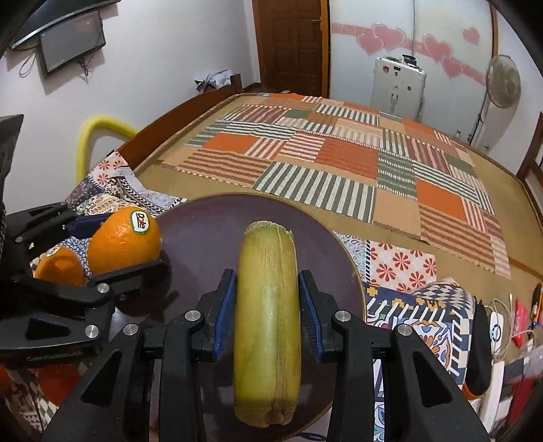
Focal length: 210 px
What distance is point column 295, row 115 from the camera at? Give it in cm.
It's 78.7 cm away.
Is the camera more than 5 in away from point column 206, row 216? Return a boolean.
true
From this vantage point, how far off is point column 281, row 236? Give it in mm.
Estimated at 124 mm.
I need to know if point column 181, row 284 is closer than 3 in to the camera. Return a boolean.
false
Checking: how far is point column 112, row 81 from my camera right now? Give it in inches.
30.9 in.
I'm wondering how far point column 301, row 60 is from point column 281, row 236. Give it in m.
They're about 2.590 m apart.
